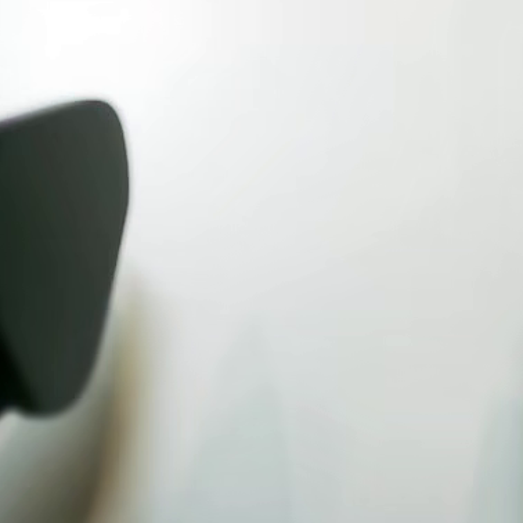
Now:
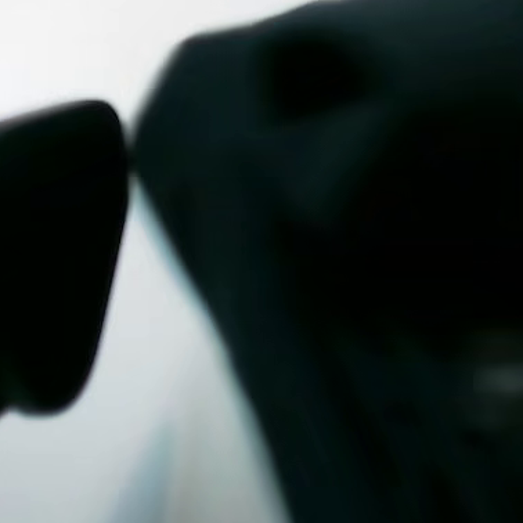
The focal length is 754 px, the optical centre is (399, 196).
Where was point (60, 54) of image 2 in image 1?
out of view
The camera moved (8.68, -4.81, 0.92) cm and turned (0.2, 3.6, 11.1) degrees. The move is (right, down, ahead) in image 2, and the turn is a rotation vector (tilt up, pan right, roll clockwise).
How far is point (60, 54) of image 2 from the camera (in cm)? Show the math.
In image 1: out of view, so can't triangulate
Estimated depth: about 19.1 cm
